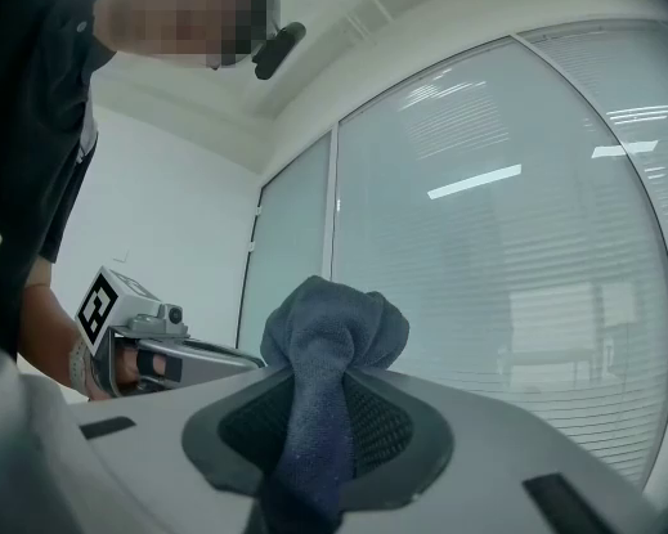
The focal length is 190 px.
more distant of the point at (357, 170) / the point at (204, 112): the point at (204, 112)
further back: the point at (402, 269) or the point at (466, 363): the point at (402, 269)
deeper of the point at (373, 158) and the point at (204, 203): the point at (204, 203)
distance camera to the point at (191, 137): 1228 mm
distance the point at (466, 363) to the point at (357, 170): 817 mm
the point at (402, 269) to the point at (373, 158) dist: 499 mm
d(the point at (204, 203), the point at (204, 112)): 1031 mm
